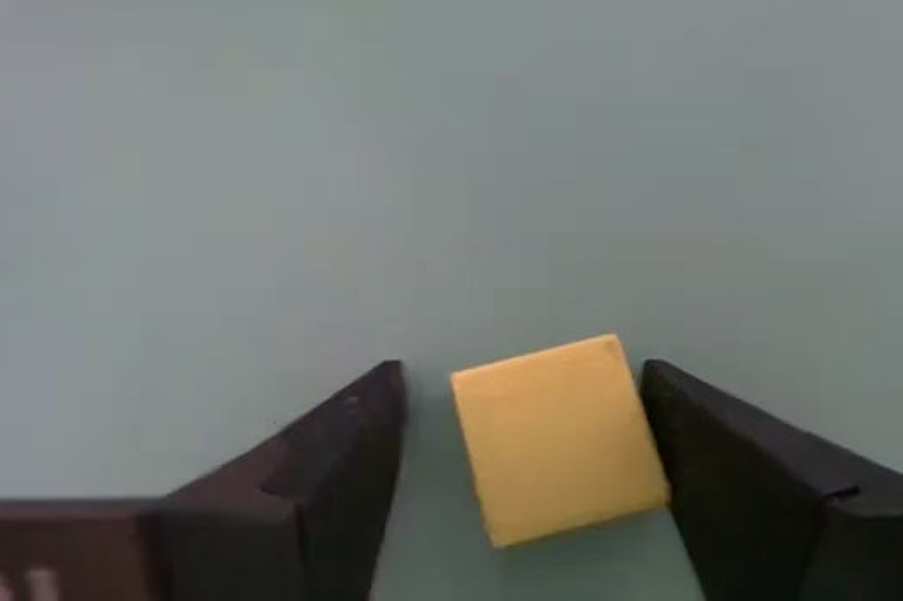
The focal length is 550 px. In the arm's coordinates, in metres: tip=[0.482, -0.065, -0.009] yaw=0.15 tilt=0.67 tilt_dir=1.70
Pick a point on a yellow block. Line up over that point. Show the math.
Yellow block: pixel (556, 438)
Where the gripper would land: (522, 396)
Error right in the image ≈ 0.003 m
Error up in the image ≈ -0.009 m
Image right, in the arm's axes = (cos(yaw), sin(yaw)) = (cos(0.15), sin(0.15)) = (0.989, 0.149)
Image up, in the arm's axes = (-sin(yaw), cos(yaw)) = (-0.149, 0.989)
Move = error right × image right + error up × image up = 0.003 × (0.989, 0.149) + (-0.009) × (-0.149, 0.989) = (0.004, -0.008) m
Goal = tip + move = (0.482, -0.065) + (0.004, -0.008) = (0.486, -0.073) m
Length of the move = √(0.004² + (-0.008)²) = 0.009 m
Lined up before the move (within 0.02 m)? 0.009 < 0.02, so yes
